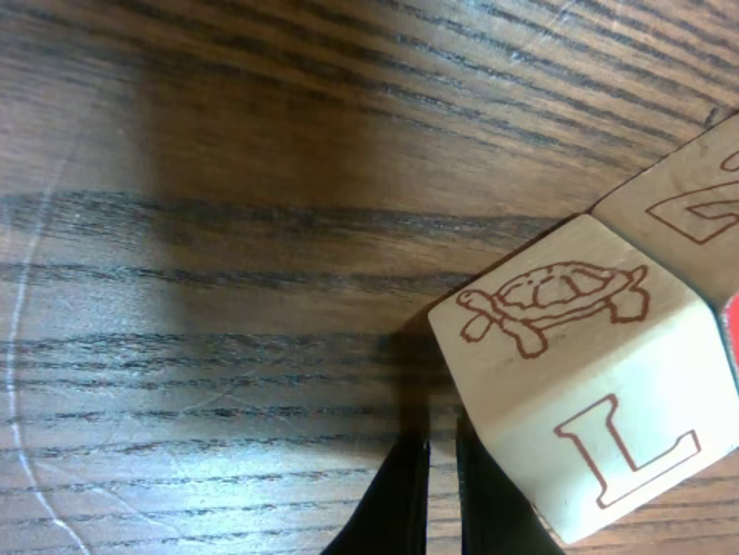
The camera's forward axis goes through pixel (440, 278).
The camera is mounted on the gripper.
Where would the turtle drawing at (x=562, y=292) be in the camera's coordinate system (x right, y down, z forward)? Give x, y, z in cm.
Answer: (1.7, 0.2, 7.1)
